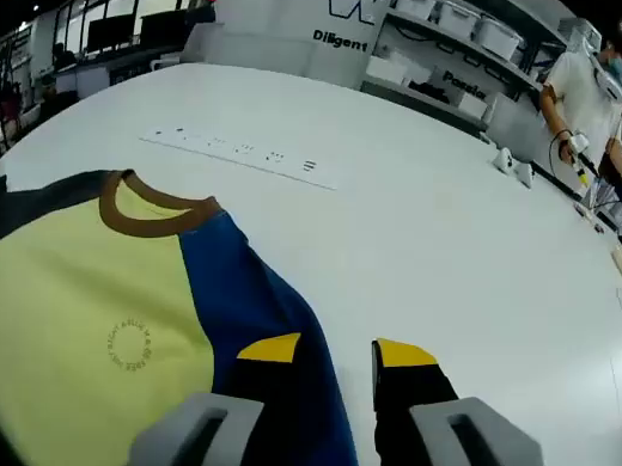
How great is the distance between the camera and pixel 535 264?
242 mm

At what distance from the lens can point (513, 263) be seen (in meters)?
0.235

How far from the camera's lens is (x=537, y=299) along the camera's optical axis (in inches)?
7.73

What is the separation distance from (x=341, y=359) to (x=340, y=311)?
35 mm

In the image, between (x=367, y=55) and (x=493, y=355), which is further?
(x=367, y=55)

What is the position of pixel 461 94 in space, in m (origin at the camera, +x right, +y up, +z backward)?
(1.200, 1.126, -1.557)

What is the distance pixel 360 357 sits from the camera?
0.142 metres

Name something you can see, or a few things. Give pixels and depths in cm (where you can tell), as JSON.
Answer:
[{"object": "blue sleeve", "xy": [252, 295], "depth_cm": 15.1}, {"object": "brown collar", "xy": [150, 218], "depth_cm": 18.4}, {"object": "person", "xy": [581, 92]}]

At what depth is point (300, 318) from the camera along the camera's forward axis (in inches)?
5.29

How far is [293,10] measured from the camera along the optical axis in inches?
65.31

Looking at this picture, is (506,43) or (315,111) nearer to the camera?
(315,111)

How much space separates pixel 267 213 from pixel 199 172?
9.8 centimetres

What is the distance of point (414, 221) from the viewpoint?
0.253 meters

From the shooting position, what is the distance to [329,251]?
0.202 metres

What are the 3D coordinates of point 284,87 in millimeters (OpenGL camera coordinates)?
(-76, 373, -572)

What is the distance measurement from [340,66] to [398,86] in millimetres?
823

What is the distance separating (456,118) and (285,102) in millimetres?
2027

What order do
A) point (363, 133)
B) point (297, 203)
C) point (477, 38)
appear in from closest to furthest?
point (297, 203)
point (363, 133)
point (477, 38)
